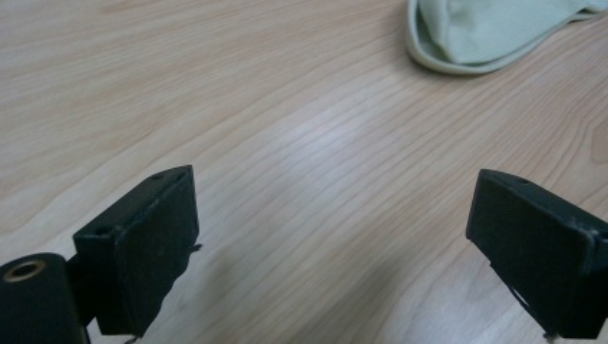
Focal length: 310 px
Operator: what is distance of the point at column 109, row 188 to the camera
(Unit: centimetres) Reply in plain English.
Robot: Its depth is about 12 centimetres.
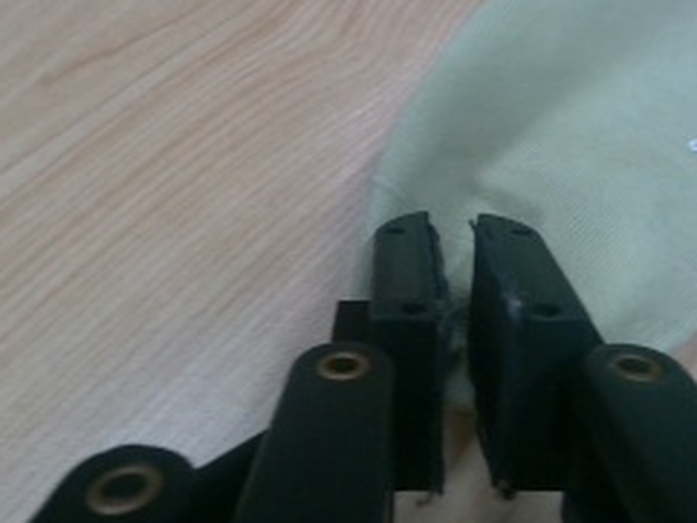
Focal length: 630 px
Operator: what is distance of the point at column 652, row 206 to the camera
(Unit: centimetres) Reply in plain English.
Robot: Its depth is about 10 centimetres.
